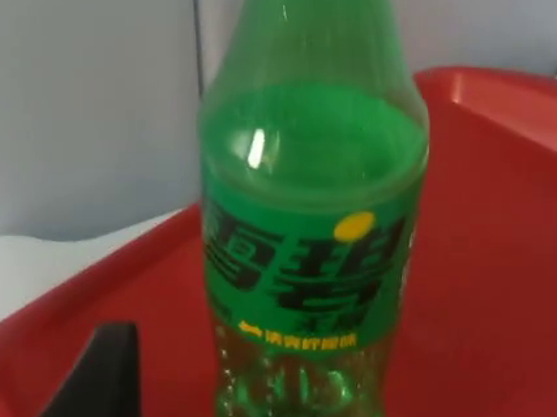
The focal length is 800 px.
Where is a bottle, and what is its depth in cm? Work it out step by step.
Location: (315, 121)
Edges: (200, 140), (427, 140)
Apparent size = 427 - 200 = 227 px
True size ~ 6.0 cm
Depth = focal length * true size / apparent size = 800 * 6.0 / 227 = 21.1 cm
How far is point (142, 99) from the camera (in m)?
0.43
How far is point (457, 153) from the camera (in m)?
0.46
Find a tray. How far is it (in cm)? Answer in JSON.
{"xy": [479, 382], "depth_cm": 34.4}
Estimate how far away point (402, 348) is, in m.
0.36
